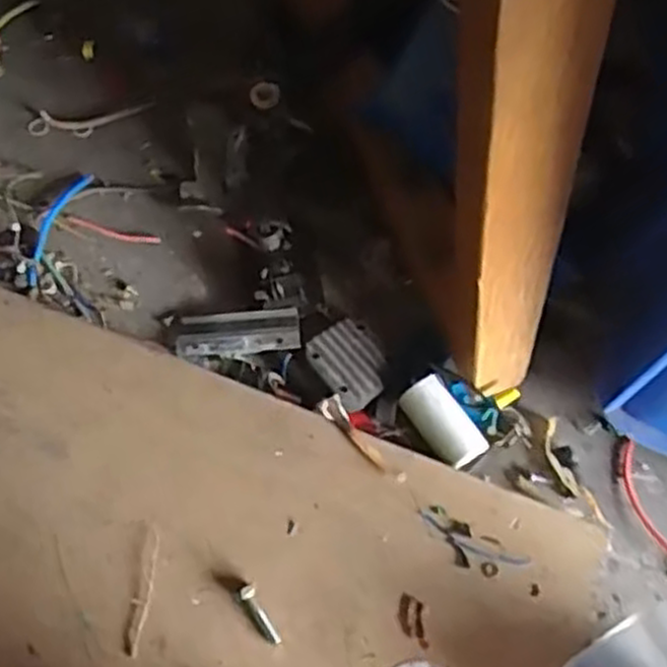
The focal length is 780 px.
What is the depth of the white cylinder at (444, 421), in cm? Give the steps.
Edge pixels: (413, 384), (473, 462)
Actual span ~ 6.4 cm
Span in the image = sqrt((473 - 413)**2 + (462 - 384)**2) = 98 px
Distance = focal length * actual span / span in the image = 780 * 6.4 / 98 = 50.9 cm
